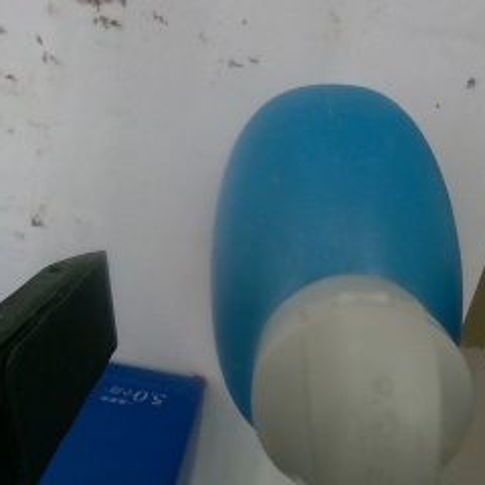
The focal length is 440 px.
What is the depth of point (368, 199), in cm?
7.8
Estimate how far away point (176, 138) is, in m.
0.238
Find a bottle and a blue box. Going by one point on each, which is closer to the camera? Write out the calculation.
Bottle: at (338, 257), depth: about 7.4 cm
Blue box: at (128, 441), depth: about 21.3 cm
Comparison: 7.4 < 21.3
Closer to the camera: bottle
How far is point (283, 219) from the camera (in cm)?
7.9
